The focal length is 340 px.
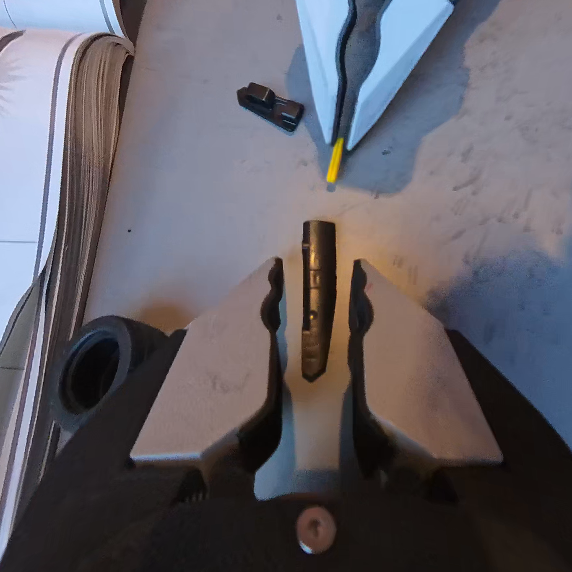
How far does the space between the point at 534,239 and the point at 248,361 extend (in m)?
0.145

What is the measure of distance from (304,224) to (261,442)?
10.6 centimetres

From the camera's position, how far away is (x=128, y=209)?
0.589ft

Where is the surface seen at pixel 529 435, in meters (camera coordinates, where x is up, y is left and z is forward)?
(-0.030, -0.048, 0.062)

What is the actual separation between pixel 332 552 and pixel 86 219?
0.171m

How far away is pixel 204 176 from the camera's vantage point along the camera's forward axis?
178 mm

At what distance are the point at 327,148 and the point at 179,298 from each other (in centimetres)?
10.4

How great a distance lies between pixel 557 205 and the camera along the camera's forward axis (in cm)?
14.9

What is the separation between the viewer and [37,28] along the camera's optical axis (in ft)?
0.645

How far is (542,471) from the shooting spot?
5.6 cm

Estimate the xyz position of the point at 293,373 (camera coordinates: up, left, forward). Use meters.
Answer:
(-0.039, -0.004, 0.149)

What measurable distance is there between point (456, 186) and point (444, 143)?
24mm

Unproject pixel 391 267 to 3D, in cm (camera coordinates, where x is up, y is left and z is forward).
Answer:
(0.8, -5.0, 15.3)

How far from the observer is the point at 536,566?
0.138 ft

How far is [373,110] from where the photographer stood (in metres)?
0.148

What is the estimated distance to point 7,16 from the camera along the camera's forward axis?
19.5 centimetres

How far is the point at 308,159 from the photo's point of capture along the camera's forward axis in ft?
0.566
